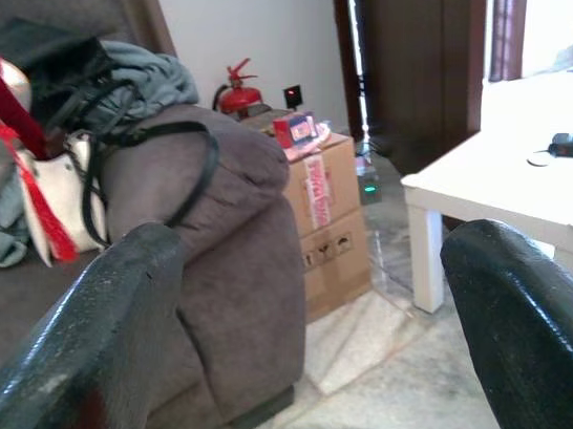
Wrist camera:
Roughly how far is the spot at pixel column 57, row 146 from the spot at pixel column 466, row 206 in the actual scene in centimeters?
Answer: About 70.0cm apart.
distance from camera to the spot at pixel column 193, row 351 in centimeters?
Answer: 65.8cm, roughly.
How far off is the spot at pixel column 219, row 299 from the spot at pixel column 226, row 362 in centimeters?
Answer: I'd say 12.9cm.
